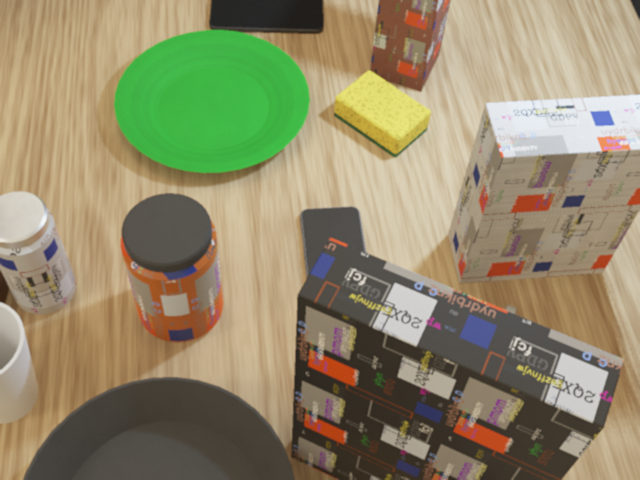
**Question:** What's the depth of the jar located at (173, 266) in this frame? Tell me briefly.
**Answer:** Somewhere near 76.0 centimeters.

**Question:** Please report the distance between the lens and the sponge located at (382, 113). Answer in a sentence.
**Answer:** It's roughly 101.8 centimeters from the lens.

**Question:** If I'm looking through this camera, how far away is the plate located at (211, 101)? Tell me briefly.
**Answer:** Looks like 105.9 centimeters.

**Question:** Estimate how far from the lens pixel (127, 318) is. Answer in a sentence.
**Answer:** Pixel (127, 318) sits about 88.8 centimeters away.

**Question:** please estimate depth for pixel (478, 144)
Answer in a sentence.
**Answer:** It's 82.2 centimeters away.

**Question:** Pixel (133, 271) vs pixel (440, 142): is the first one farther from the camera?
**Answer:** No.

**Question:** Tell me how far into the scene pixel (187, 215) sits, measured from the camera. Answer in a sentence.
**Answer:** It's roughly 78.7 centimeters from the lens.

